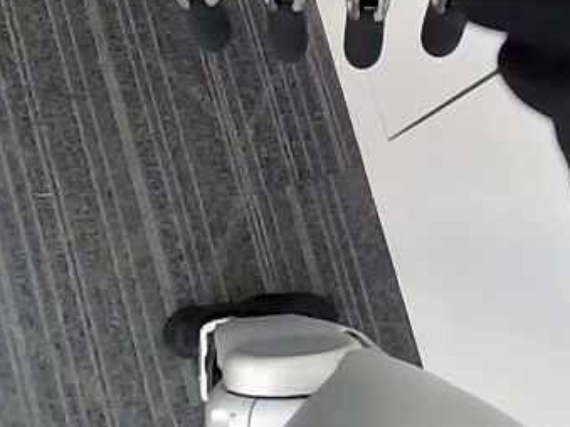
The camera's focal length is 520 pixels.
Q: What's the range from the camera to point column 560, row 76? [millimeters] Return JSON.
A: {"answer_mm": 55}
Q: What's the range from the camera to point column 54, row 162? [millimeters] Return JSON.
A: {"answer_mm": 624}
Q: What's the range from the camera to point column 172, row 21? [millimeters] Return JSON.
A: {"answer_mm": 654}
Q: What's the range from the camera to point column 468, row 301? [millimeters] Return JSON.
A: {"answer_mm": 543}
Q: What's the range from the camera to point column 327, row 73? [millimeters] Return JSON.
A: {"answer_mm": 670}
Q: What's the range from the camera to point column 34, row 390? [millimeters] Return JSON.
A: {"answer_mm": 608}
